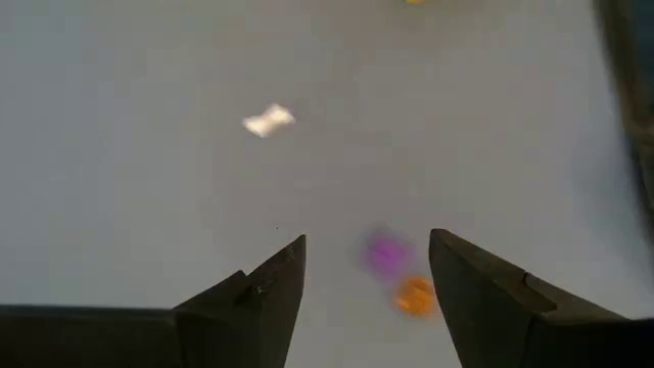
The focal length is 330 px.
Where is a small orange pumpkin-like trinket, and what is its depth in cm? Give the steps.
Location: (416, 295)
Endpoints: (415, 278), (415, 316)
Span in the image = 316 - 278 = 38 px
Physical span ≈ 2.3 cm
Distance from the camera = focal length * physical span / span in the image = 330 * 2.3 / 38 = 20.0 cm
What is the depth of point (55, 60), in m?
0.204
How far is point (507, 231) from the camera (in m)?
0.216
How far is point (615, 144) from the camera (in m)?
0.226
